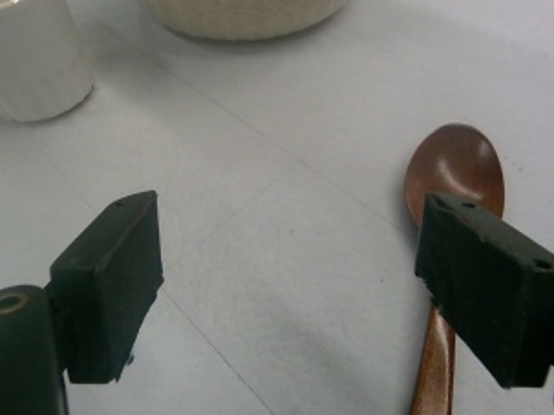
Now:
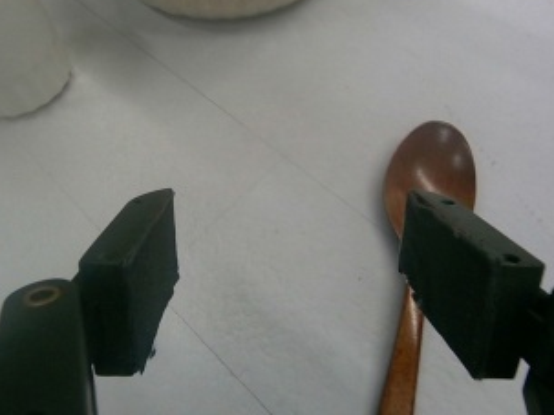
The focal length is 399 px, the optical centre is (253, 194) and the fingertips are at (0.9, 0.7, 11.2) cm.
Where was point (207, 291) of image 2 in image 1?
[216, 289]
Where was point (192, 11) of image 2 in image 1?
[213, 32]
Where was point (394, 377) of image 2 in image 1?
[424, 383]
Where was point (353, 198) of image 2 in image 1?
[372, 200]
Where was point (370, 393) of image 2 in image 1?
[397, 404]
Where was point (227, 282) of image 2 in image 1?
[238, 281]
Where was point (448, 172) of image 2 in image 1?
[473, 174]
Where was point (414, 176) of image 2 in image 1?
[436, 178]
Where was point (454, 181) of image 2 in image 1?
[480, 183]
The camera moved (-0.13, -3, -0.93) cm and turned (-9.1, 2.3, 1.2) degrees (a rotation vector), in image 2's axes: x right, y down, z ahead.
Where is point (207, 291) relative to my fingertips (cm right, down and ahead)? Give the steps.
Same point in image 1: (216, 289)
Lens distortion: small
Corrected for the turn = (216, 289) rotated by (9.1, -2.3, -1.2) degrees = (202, 225)
Shift in y = 225 − 291 = -66 px
Pixels from centre = 225 − 194 = 31 px
Depth = (focal length × move down − pixels from centre × move ahead) / shift = (399 × (-3) − 31 × (-0.93)) / (-66) = (-1197 − (-28.83)) / (-66) = -1168.17 / (-66) = 17.7 cm
Right of the camera = (x − centre x) × depth / focal length = (207 − 253) × 17.7 / 399 = -2.0 cm
Down from the camera = (y − centre y) × depth / focal length = (291 − 194) × 17.7 / 399 = 4.3 cm
Offset = (right, down, depth) − fingertips = (-2.0, 4.3, 17.7) − (0.9, 0.7, 11.2) = (-2.9, 3.6, 6.5) cm
Would closing now pinch that exact spot? no
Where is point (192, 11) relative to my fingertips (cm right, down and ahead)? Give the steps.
Same point in image 1: (213, 32)
Lens distortion: small
Corrected for the turn = (213, 32) rotated by (9.1, -2.3, -1.2) degrees = (188, -48)
Shift in y = -48 − 11 = -59 px
Pixels from centre = -48 − 194 = -242 px
Depth = (focal length × move down − pixels from centre × move ahead) / shift = (399 × (-3) − (-242) × (-0.93)) / (-59) = (-1197 − 225.06) / (-59) = -1422.06 / (-59) = 24.1 cm
Right of the camera = (x − centre x) × depth / focal length = (192 − 253) × 24.1 / 399 = -3.7 cm
Down from the camera = (y − centre y) × depth / focal length = (11 − 194) × 24.1 / 399 = -11.1 cm
Offset = (right, down, depth) − fingertips = (-3.7, -11.1, 24.1) − (0.9, 0.7, 11.2) = (-4.6, -11.8, 12.9) cm
Would closing now pinch that exact spot? no
